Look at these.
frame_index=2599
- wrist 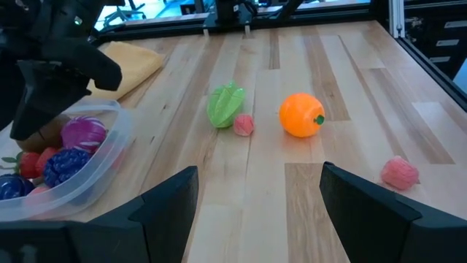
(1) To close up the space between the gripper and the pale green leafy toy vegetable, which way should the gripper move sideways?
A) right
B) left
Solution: B
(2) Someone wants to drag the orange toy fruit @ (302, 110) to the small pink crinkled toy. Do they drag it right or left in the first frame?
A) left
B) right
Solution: B
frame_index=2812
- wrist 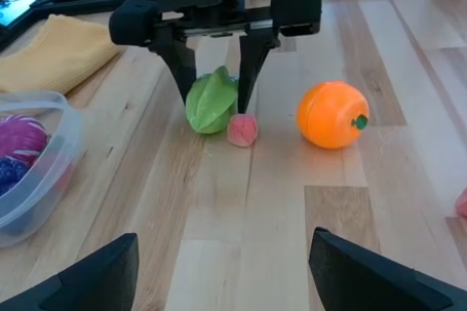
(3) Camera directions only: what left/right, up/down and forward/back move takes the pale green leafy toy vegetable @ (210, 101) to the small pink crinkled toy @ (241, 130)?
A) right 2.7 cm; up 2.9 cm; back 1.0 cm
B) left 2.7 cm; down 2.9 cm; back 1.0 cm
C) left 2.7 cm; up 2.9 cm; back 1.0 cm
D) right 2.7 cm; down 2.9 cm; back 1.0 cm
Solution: D
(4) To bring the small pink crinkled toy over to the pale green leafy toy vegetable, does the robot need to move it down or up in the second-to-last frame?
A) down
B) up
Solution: B
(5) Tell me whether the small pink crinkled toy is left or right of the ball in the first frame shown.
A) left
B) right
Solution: B
